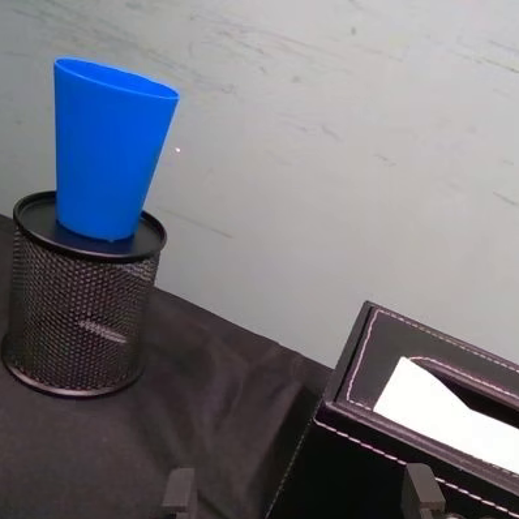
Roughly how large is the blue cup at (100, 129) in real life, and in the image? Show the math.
Actual size ~ 9.5 cm
Opposite edges: (68, 229), (120, 69)
Size in pixels = sqrt((120 - 68)**2 + (229 - 69)**2) = 168 px
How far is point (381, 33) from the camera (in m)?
0.584
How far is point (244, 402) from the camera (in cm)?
35.1
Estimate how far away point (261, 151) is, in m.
0.679
